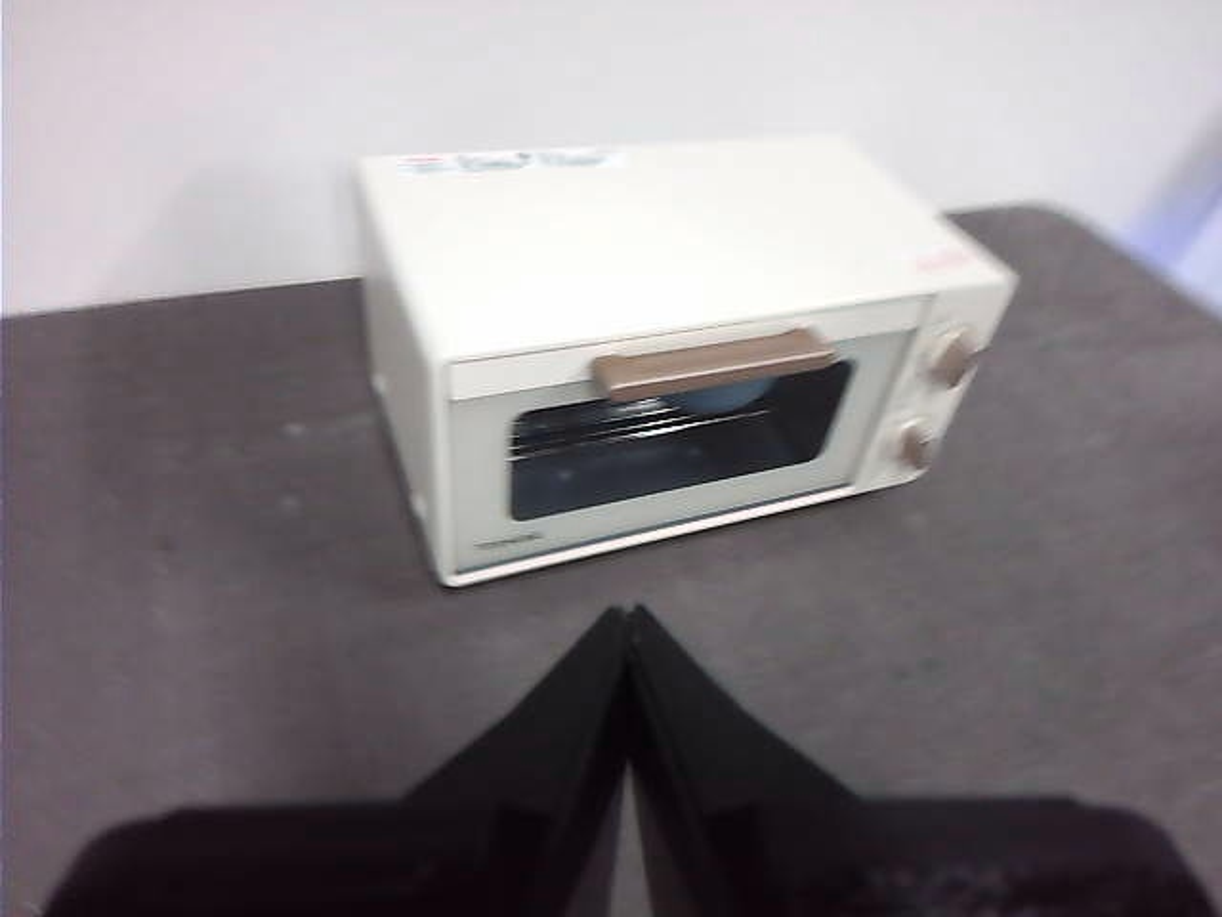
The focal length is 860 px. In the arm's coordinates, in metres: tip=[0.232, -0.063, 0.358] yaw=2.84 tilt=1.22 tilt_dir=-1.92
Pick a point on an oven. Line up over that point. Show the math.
Oven: at (669, 344)
Spot straight below the gripper: below the image
Error right in the image ≈ 0.038 m
Error up in the image ≈ 0.304 m
Image right, in the arm's axes = (cos(yaw), sin(yaw)) = (cos(2.84), sin(2.84)) = (-0.955, 0.297)
Image up, in the arm's axes = (-sin(yaw), cos(yaw)) = (-0.297, -0.955)
Move = error right × image right + error up × image up = 0.038 × (-0.955, 0.297) + 0.304 × (-0.297, -0.955) = (-0.127, -0.279) m
Goal = tip + move = (0.232, -0.063) + (-0.127, -0.279) = (0.105, -0.342) m
Distance to move = √((-0.127)² + (-0.279)²) = 0.307 m
Lined up before moving (within 0.02 m)? 0.307 ≥ 0.02, so no
